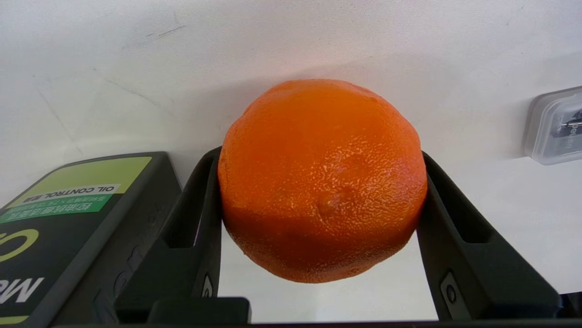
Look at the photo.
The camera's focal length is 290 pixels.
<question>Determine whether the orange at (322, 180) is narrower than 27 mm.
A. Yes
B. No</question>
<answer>B.</answer>
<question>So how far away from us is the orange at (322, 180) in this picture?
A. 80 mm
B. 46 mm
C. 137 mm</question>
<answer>A.</answer>
